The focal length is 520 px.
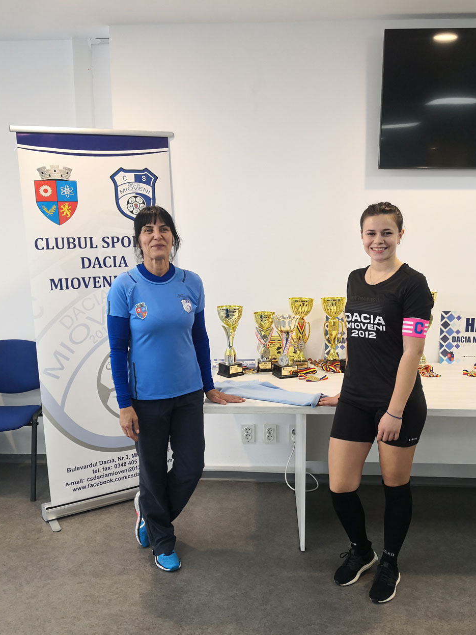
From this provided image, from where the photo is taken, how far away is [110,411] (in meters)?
3.01

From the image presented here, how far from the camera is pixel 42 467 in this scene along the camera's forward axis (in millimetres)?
3591

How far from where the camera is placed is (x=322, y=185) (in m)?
3.15

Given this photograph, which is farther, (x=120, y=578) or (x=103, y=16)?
(x=103, y=16)

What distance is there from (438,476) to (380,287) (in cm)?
189

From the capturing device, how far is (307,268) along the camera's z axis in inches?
126

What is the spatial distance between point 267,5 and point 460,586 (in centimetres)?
300

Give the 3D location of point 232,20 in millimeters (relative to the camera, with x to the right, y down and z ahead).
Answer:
(-27, -1676, 3027)

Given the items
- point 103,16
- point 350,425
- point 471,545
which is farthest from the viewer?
point 103,16

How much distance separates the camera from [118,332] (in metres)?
2.18

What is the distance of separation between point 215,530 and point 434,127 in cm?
253

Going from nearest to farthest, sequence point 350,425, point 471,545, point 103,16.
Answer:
point 350,425, point 471,545, point 103,16

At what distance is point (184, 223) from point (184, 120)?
60cm

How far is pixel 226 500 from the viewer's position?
3.07 m

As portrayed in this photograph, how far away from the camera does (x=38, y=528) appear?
2782mm

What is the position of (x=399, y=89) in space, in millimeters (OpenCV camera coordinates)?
(903, -1268, 2949)

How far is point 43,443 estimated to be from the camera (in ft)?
12.1

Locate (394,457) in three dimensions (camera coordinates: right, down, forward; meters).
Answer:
(0.62, 0.55, 2.01)

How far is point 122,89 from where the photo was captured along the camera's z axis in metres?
3.15

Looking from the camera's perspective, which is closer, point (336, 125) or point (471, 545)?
point (471, 545)

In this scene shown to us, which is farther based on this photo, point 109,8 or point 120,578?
point 109,8

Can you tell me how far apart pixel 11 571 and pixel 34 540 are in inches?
10.5

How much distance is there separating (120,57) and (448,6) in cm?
184
